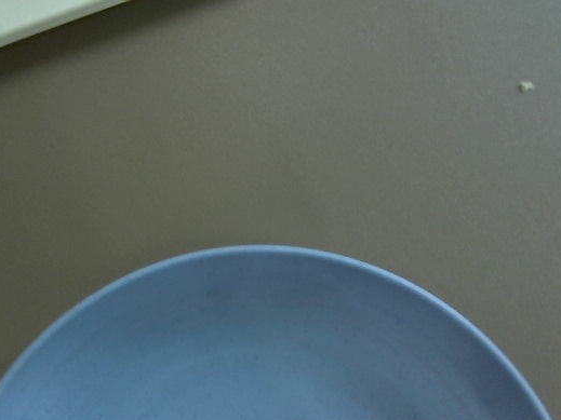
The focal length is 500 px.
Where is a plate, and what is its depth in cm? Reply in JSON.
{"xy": [227, 378], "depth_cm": 19.6}
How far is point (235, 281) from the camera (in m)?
0.186
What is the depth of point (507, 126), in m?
0.218
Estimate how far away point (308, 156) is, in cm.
21.7
